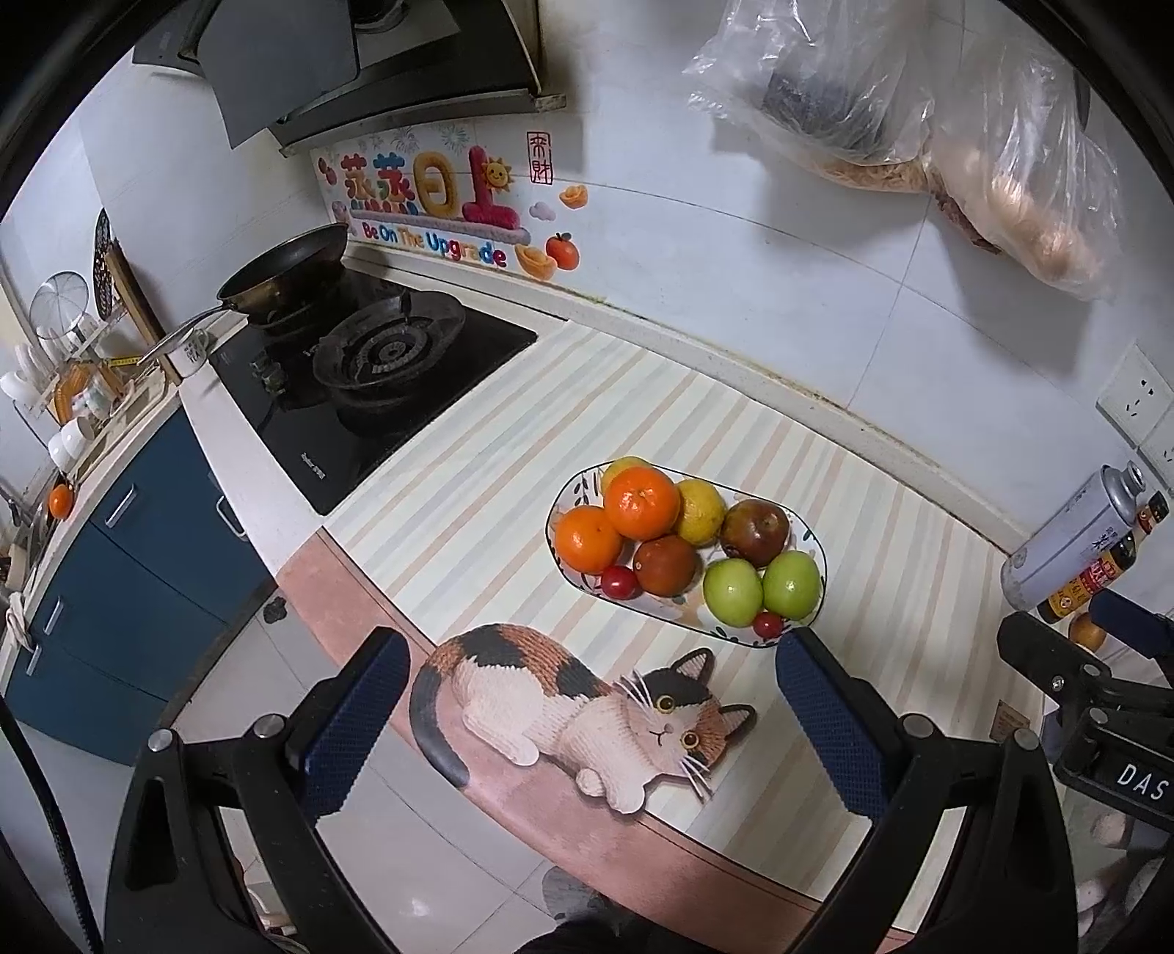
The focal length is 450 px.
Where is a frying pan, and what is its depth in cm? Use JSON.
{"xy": [287, 272], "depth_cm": 60.6}
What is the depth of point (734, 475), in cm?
49.7
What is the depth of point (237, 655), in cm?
110.3
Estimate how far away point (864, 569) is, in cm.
42.2
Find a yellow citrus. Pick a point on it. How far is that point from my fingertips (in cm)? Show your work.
Where the fingertips would meet: at (589, 616), depth ≈ 13.1 cm
Yellow citrus: at (699, 511), depth ≈ 39.6 cm
Forward = object depth - fingertip depth = 39.6 - 13.1 = 26.5 cm
Right of the fingertips ≈ 9.8 cm
Down from the fingertips ≈ -2.4 cm
Straight-line distance = sqrt(forward^2 + right^2 + down^2) = sqrt(26.5^2 + 9.8^2 + (-2.4)^2) = 28.4 cm
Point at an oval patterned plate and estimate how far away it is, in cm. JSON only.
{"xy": [811, 540], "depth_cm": 41.6}
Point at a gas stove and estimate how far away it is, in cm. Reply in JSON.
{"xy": [382, 382], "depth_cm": 53.3}
